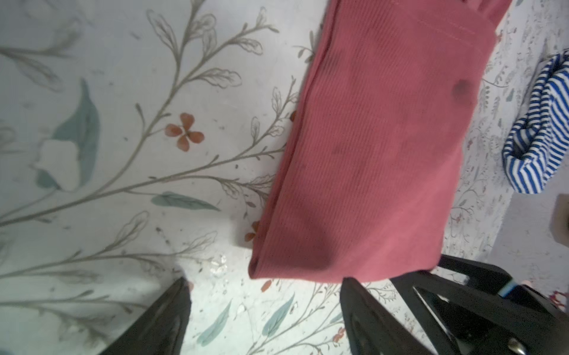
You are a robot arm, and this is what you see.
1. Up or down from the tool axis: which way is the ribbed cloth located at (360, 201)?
up
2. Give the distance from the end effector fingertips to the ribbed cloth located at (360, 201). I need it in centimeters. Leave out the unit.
6.8
